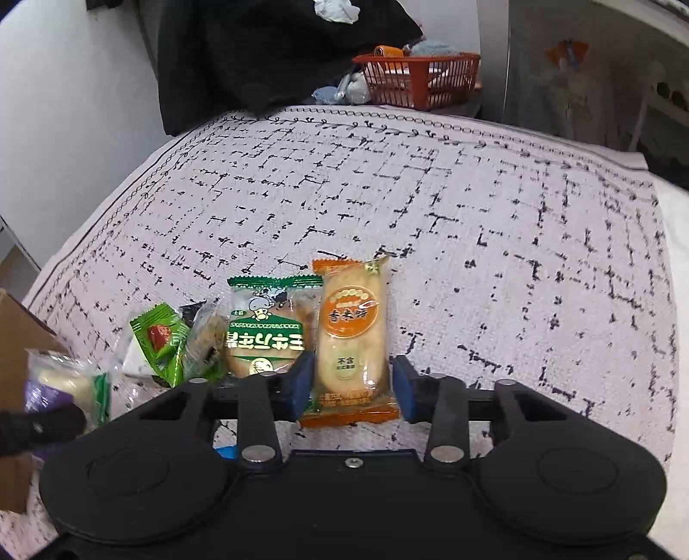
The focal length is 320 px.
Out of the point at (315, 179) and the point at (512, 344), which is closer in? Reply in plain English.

The point at (512, 344) is in front.

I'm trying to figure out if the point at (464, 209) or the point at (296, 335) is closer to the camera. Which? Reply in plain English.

The closer one is the point at (296, 335).

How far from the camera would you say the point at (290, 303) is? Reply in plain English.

Roughly 7.0 inches from the viewpoint.

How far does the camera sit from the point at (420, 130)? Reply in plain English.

Depth: 12.4 inches.

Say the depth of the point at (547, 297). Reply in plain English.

It's 6.7 inches away.

